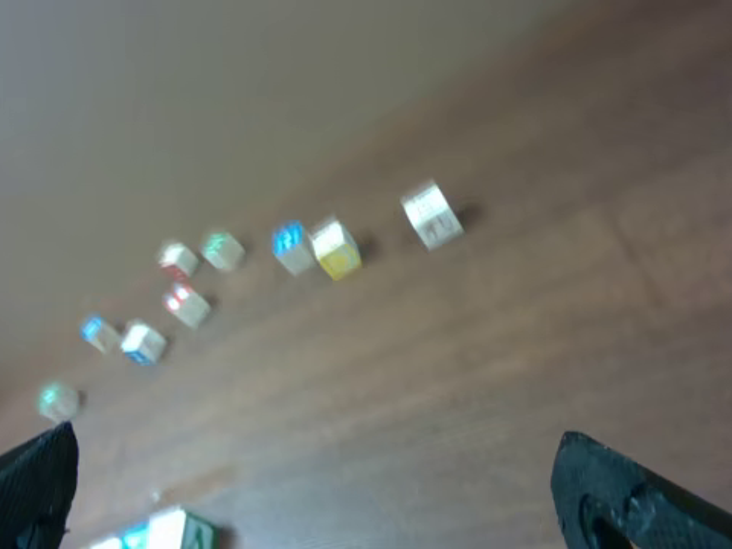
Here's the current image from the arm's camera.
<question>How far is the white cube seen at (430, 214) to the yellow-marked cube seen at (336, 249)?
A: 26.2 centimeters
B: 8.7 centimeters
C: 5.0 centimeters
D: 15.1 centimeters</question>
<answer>B</answer>
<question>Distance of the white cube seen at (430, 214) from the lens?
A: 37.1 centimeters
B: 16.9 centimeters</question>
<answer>A</answer>
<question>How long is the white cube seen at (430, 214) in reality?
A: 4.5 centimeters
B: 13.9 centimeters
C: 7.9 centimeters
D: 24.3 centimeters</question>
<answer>A</answer>
